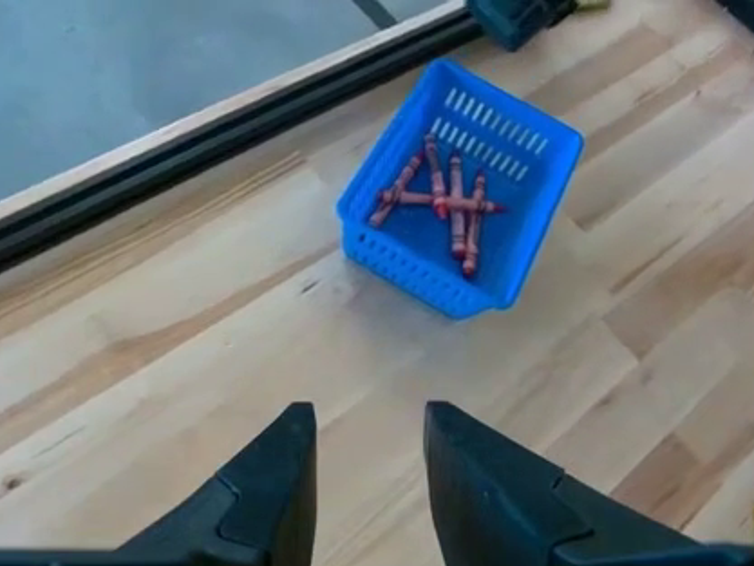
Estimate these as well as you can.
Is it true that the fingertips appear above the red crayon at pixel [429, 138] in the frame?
no
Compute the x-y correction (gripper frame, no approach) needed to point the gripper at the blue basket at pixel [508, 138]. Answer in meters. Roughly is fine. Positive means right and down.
(+0.12, -0.04)
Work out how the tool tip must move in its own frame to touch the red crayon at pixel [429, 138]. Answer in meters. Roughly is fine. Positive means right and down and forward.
(+0.07, -0.04, +0.35)
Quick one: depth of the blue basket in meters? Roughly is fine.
0.41
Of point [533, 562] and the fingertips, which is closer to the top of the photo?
the fingertips
